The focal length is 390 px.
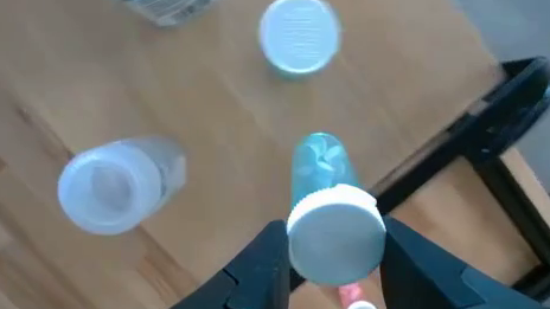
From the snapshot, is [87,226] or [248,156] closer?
[87,226]

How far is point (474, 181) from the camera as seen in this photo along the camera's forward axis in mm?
352

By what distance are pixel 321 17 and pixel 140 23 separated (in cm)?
10.2

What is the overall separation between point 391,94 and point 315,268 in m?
0.12

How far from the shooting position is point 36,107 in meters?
0.19

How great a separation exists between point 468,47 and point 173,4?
0.14 meters

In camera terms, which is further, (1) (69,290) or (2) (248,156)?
(1) (69,290)

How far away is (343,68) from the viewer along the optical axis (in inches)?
7.62

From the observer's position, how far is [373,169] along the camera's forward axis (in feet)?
0.66

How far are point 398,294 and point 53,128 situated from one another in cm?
18.3

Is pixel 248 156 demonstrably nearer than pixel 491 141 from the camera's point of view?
Yes

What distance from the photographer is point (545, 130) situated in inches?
47.40

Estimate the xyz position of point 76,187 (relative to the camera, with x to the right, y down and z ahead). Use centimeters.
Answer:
(-6.9, 1.2, 13.6)

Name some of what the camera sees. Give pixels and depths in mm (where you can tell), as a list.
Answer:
- clear bottle [107, 187]
- blue-green bottle [319, 169]: 117 mm
- pale-capped bottle [300, 34]: 132 mm

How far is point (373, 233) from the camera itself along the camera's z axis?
94 millimetres

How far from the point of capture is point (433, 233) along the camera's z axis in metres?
0.36

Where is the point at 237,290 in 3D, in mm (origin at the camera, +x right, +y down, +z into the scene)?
(-6, 23, 64)

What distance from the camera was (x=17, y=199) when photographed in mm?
349
